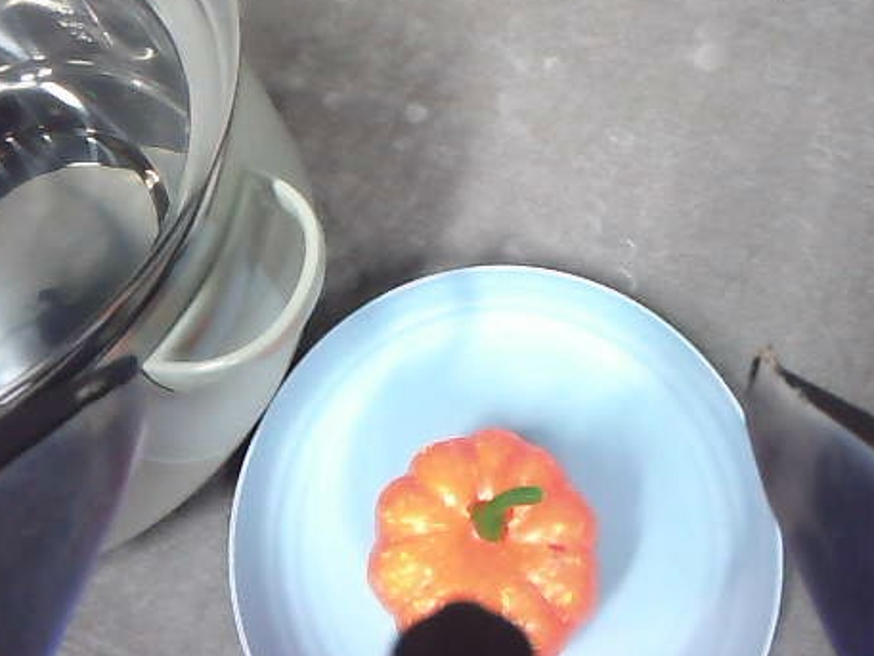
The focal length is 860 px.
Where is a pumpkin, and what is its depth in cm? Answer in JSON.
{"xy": [482, 546], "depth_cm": 28.3}
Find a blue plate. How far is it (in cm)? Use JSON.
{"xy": [664, 427], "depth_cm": 34.4}
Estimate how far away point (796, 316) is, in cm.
36.4
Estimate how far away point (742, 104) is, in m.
0.41
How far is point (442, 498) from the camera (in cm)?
28.9
